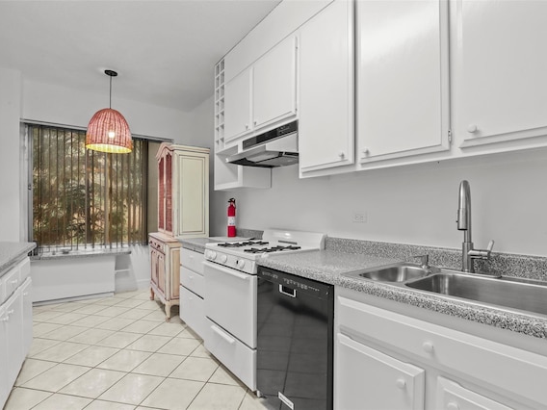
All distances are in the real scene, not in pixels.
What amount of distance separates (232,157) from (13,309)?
71.3 inches

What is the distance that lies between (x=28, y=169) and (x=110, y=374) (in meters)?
2.80

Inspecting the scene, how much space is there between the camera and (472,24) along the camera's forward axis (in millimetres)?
1161

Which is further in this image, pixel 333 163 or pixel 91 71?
pixel 91 71

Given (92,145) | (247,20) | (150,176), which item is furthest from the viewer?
(150,176)

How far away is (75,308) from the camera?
3.69 metres

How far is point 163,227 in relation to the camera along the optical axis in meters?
3.89

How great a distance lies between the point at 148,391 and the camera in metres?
2.03

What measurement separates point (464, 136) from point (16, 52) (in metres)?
3.81

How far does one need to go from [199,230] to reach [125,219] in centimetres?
147

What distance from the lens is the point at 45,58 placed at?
3.11 meters

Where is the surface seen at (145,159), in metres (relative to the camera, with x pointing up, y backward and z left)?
(0.66, -4.53, 1.82)

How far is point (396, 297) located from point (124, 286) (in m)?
4.19

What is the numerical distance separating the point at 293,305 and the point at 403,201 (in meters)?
0.87

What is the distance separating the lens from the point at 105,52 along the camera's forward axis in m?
2.95

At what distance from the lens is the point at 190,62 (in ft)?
10.3

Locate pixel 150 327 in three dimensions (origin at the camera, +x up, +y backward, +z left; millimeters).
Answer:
(-1209, -3112, 1205)

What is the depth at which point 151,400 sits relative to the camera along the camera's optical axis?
6.32 ft

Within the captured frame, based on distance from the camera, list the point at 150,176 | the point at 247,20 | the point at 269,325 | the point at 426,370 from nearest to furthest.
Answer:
the point at 426,370
the point at 269,325
the point at 247,20
the point at 150,176

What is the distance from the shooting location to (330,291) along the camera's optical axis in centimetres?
137

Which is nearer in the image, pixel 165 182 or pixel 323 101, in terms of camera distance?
pixel 323 101

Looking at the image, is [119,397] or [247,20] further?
[247,20]

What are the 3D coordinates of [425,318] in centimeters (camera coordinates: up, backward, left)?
(-38, -102, -51)
